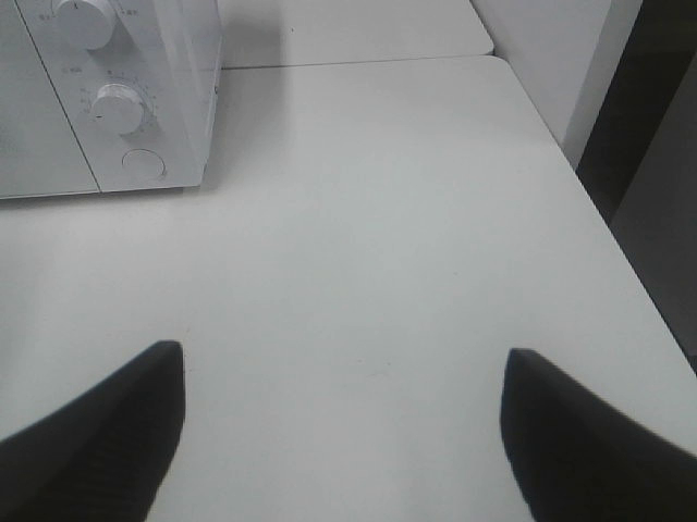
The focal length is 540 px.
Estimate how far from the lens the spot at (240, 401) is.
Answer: About 0.374 m
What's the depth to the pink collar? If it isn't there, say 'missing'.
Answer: missing
